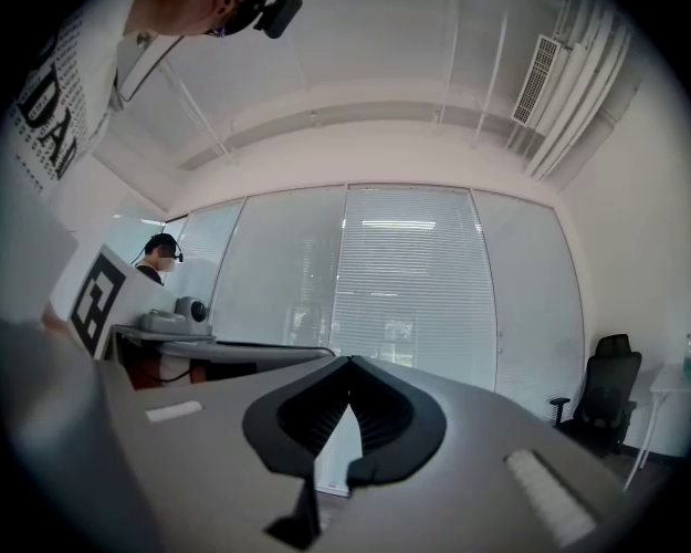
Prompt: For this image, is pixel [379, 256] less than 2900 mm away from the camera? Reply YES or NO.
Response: YES

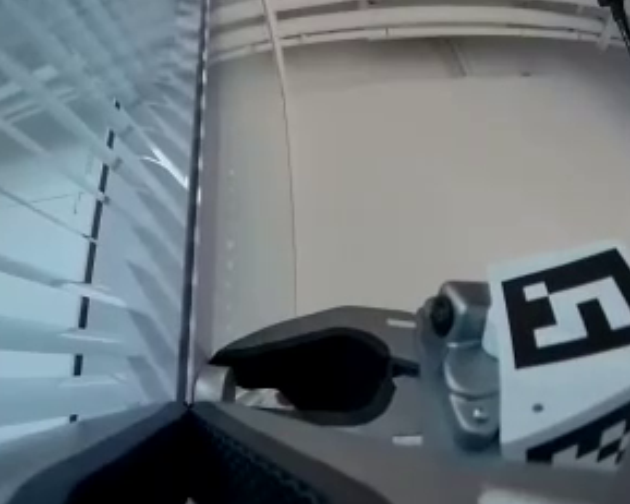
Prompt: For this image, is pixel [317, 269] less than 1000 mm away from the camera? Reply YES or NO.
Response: NO

